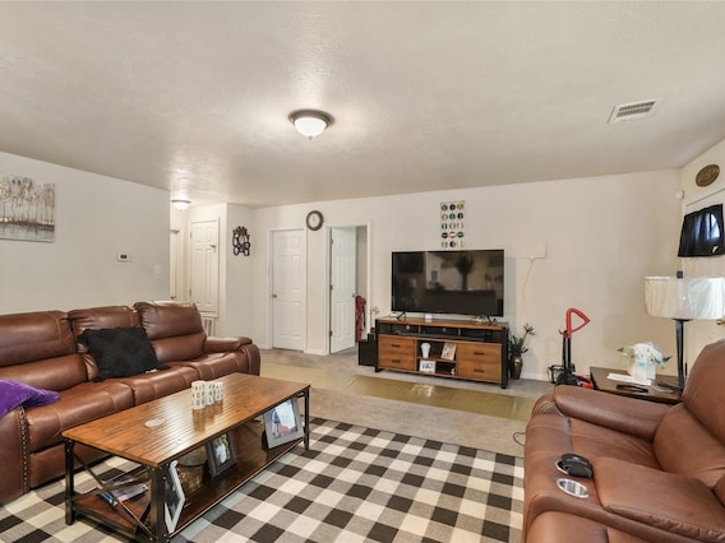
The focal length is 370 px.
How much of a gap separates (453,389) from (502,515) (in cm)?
214

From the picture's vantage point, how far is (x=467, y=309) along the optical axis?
4442mm

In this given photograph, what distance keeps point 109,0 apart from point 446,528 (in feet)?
8.88

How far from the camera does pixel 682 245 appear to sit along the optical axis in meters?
3.50

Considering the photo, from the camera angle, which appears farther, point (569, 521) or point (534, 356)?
point (534, 356)

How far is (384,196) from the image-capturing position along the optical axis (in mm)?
5146

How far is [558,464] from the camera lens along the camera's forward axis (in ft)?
4.73

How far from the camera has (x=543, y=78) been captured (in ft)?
6.75

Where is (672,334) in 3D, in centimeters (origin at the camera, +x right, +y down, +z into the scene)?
(322, 66, 388)

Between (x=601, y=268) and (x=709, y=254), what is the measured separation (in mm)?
1041

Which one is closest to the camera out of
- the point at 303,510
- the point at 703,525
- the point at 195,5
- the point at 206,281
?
the point at 703,525

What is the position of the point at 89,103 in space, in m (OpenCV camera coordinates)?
(-1.76, -1.08, 2.39)

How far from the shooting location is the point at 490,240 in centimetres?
456

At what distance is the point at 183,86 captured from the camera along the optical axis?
216 centimetres

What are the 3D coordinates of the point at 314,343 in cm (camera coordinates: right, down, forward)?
(-73, 110, 569)

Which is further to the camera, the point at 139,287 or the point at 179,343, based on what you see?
the point at 139,287

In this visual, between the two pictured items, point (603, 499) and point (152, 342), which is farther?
point (152, 342)

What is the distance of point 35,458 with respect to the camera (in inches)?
79.1

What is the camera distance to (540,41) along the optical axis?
5.68ft

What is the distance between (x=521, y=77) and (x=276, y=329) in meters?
5.05

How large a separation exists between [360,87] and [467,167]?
6.40 feet

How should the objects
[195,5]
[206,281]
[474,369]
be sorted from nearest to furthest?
[195,5] < [474,369] < [206,281]

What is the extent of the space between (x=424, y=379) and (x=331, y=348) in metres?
1.74
